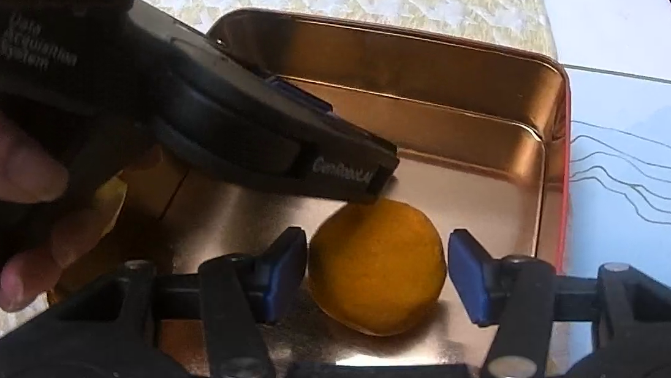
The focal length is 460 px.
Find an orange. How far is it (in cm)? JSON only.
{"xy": [377, 268], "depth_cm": 13.8}
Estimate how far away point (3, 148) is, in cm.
7.7
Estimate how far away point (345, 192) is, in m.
0.132
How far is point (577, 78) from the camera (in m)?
0.282
